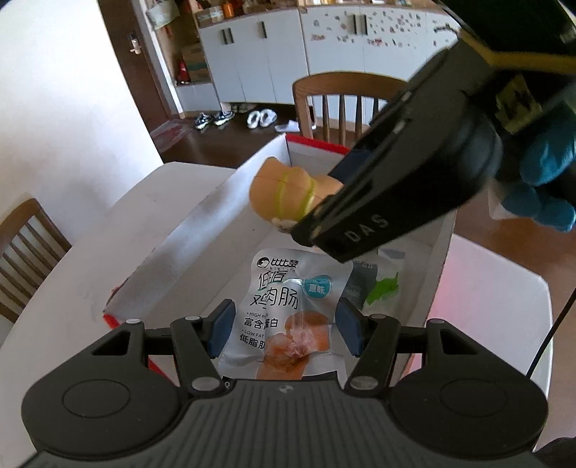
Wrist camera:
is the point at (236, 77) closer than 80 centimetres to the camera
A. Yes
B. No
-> B.
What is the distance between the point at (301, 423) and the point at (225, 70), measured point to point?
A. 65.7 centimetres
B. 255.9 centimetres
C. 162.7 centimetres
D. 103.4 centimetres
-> B.
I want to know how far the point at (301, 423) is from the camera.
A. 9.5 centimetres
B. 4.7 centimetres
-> B.
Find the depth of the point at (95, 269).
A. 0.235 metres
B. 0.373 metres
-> B.
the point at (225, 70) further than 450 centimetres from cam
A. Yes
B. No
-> B.
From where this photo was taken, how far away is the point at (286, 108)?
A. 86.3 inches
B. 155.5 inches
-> A.
